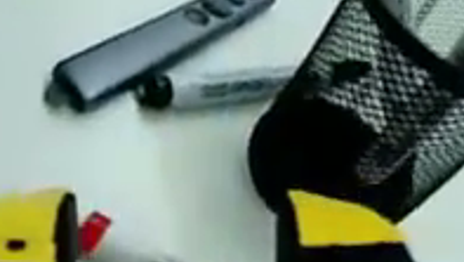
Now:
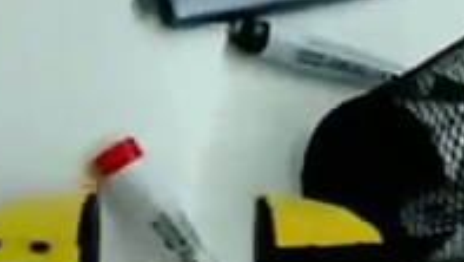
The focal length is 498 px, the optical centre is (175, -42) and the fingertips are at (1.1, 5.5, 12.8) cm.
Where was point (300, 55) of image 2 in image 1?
[205, 91]
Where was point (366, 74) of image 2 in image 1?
[267, 85]
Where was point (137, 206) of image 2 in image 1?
out of view
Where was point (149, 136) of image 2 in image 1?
[109, 205]
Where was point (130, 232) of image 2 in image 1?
out of view
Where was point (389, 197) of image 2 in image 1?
[338, 162]
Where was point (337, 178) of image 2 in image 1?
[287, 172]
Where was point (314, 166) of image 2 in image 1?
[262, 174]
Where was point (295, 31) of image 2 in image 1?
[192, 74]
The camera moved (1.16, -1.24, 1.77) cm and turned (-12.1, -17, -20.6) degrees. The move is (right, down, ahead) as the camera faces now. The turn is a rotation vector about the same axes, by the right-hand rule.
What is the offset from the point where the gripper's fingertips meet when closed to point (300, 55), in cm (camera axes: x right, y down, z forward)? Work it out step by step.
Same point in image 1: (205, 91)
Lens distortion: small
With the camera's turn undone = (205, 91) rotated by (12.1, 17, 20.6) degrees = (322, 17)
Disparity in y = 17 - 55 = -38 px
Pixels from centre = 17 - (-42) = 59 px
Depth = (focal length * move down - pixels from centre * move ahead) / disparity = (498 * (-1.24) - 59 * 1.77) / (-38) = (-617.52 - 104.43) / (-38) = -721.95 / (-38) = 19.0 cm
Right of the camera: about 4.9 cm
Down from the camera: about 3.8 cm
From the fingertips = (right, down, depth) - fingertips = (4.9, 3.8, 19.0) - (1.1, 5.5, 12.8) = (3.8, -1.7, 6.2) cm
Would closing now pinch that exact spot? no
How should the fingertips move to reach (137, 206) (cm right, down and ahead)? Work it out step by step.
Same point in image 1: out of view, so can't triangulate
Depth by eye: about 13.7 cm
Right of the camera: about -1.1 cm
Down from the camera: about 7.5 cm
From the fingertips = (right, down, depth) - fingertips = (-1.1, 7.5, 13.7) - (1.1, 5.5, 12.8) = (-2.2, 2.0, 0.9) cm
Would closing now pinch that exact spot? no
